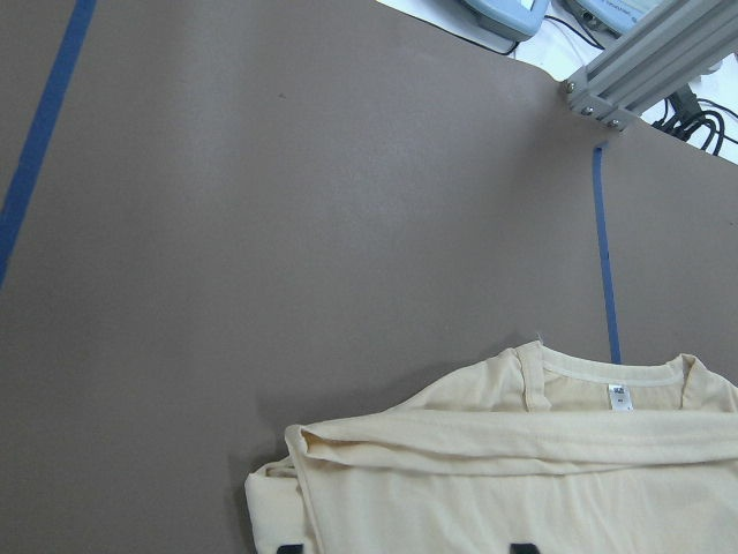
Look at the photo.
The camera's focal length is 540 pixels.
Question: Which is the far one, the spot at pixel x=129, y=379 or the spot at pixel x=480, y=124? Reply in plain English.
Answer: Looking at the spot at pixel x=129, y=379 and the spot at pixel x=480, y=124, the one further back is the spot at pixel x=480, y=124.

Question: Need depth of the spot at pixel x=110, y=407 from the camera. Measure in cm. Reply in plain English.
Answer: The picture puts the spot at pixel x=110, y=407 at a depth of 24.9 cm.

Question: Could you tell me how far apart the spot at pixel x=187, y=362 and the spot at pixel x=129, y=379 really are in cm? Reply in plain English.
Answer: The real-world distance between the spot at pixel x=187, y=362 and the spot at pixel x=129, y=379 is approximately 2.7 cm.

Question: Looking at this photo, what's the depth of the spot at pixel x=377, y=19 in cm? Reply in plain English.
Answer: The distance between the camera and the spot at pixel x=377, y=19 comes out to 40.9 cm.

